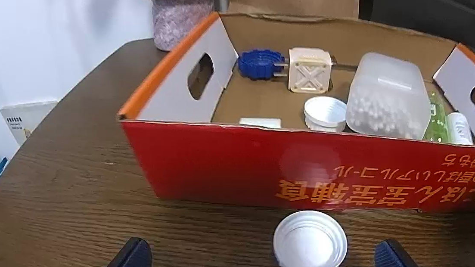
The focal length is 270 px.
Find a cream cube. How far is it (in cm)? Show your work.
Location: (309, 75)
Edges: (288, 70), (331, 71)
Span in pixels = sqrt((331 - 288)**2 + (71 - 70)**2) = 43 px
True span ~ 4.3 cm
Depth = focal length * true span / span in pixels = 270 * 4.3 / 43 = 27.0 cm
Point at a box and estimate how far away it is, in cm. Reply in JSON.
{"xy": [221, 165], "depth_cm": 14.2}
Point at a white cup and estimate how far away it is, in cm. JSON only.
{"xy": [322, 113], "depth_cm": 21.9}
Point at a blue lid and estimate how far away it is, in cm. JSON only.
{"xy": [258, 64], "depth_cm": 27.5}
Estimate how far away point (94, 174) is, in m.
0.20
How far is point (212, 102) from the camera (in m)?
0.24
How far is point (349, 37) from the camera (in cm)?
28.6
